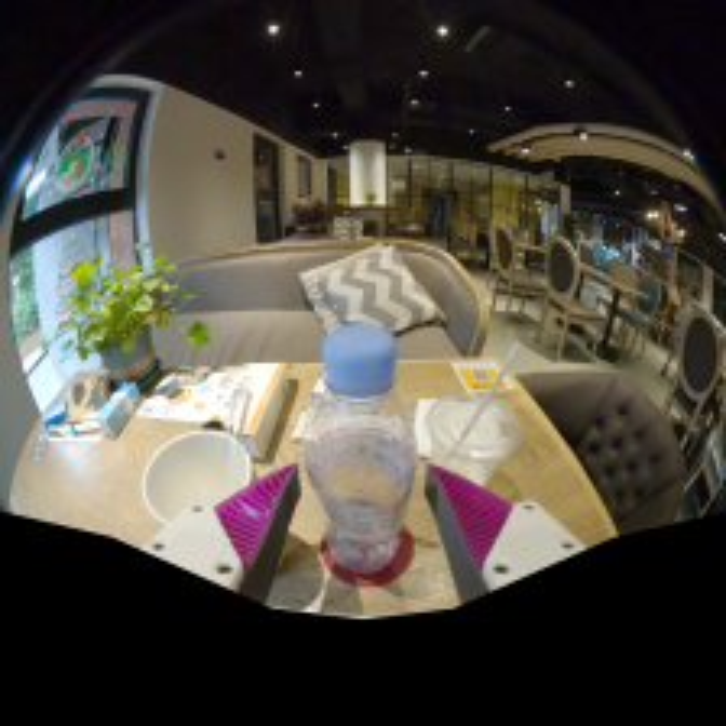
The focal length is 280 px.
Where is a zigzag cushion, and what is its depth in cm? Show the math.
Pixel: (377, 290)
Edges: (338, 320), (413, 280)
Size in the image = √((413 − 338)² + (320 − 280)²) = 85 px
Actual size ≈ 36.2 cm
Depth = focal length × actual size / size in the image = 280 × 36.2 / 85 = 119.2 cm
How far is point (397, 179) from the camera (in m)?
5.058
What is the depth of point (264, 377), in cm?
40.0
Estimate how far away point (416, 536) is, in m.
0.242
